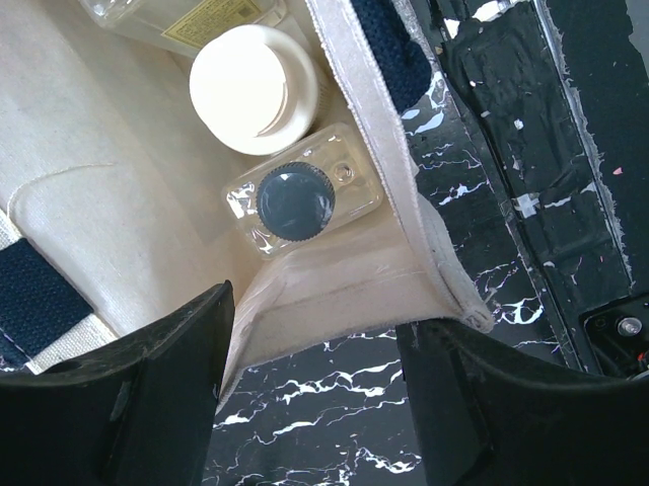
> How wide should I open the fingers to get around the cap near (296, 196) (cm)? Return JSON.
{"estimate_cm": 4}
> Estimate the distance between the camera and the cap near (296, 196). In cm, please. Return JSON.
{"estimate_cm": 18}
